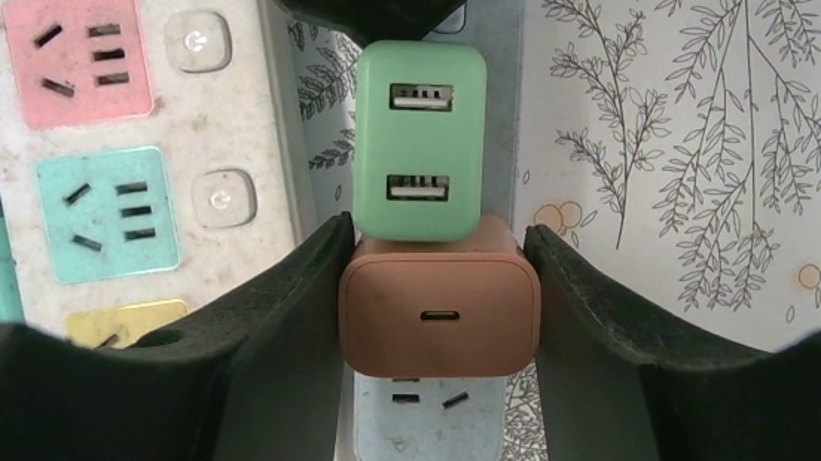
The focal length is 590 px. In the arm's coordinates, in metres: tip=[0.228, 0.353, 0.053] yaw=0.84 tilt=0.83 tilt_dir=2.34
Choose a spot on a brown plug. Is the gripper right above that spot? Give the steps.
Brown plug: pixel (439, 311)
Where the gripper would land: (442, 234)
Error right in the picture ≈ -0.002 m
Error up in the picture ≈ -0.010 m
Picture right, in the arm's axes = (cos(yaw), sin(yaw)) = (cos(0.84), sin(0.84)) = (0.667, 0.745)
Picture up, in the arm's axes = (-sin(yaw), cos(yaw)) = (-0.745, 0.667)
Move = error right × picture right + error up × picture up = -0.002 × (0.667, 0.745) + (-0.010) × (-0.745, 0.667) = (0.006, -0.008) m
Target = tip + move = (0.228, 0.353) + (0.006, -0.008) = (0.234, 0.345) m
Distance to move = √(0.006² + (-0.008)²) = 0.010 m
Lined up (within 0.02 m)? 0.010 < 0.02, so yes
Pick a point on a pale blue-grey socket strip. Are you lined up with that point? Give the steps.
Pale blue-grey socket strip: pixel (424, 430)
Where the gripper would land: (442, 234)
Error right in the picture ≈ -0.004 m
Error up in the picture ≈ -0.059 m
Picture right, in the arm's axes = (cos(yaw), sin(yaw)) = (cos(0.84), sin(0.84)) = (0.667, 0.745)
Picture up, in the arm's axes = (-sin(yaw), cos(yaw)) = (-0.745, 0.667)
Move = error right × picture right + error up × picture up = -0.004 × (0.667, 0.745) + (-0.059) × (-0.745, 0.667) = (0.041, -0.042) m
Target = tip + move = (0.228, 0.353) + (0.041, -0.042) = (0.269, 0.311) m
Distance to move = √(0.041² + (-0.042)²) = 0.059 m
Lined up (within 0.02 m)? 0.059 ≥ 0.02, so no
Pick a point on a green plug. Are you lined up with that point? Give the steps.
Green plug: pixel (420, 140)
Where the gripper would land: (442, 234)
Error right in the picture ≈ -0.006 m
Error up in the picture ≈ 0.025 m
Picture right, in the arm's axes = (cos(yaw), sin(yaw)) = (cos(0.84), sin(0.84)) = (0.667, 0.745)
Picture up, in the arm's axes = (-sin(yaw), cos(yaw)) = (-0.745, 0.667)
Move = error right × picture right + error up × picture up = -0.006 × (0.667, 0.745) + 0.025 × (-0.745, 0.667) = (-0.023, 0.012) m
Target = tip + move = (0.228, 0.353) + (-0.023, 0.012) = (0.205, 0.365) m
Distance to move = √((-0.023)² + 0.012²) = 0.026 m
Lined up (within 0.02 m)? 0.026 ≥ 0.02, so no
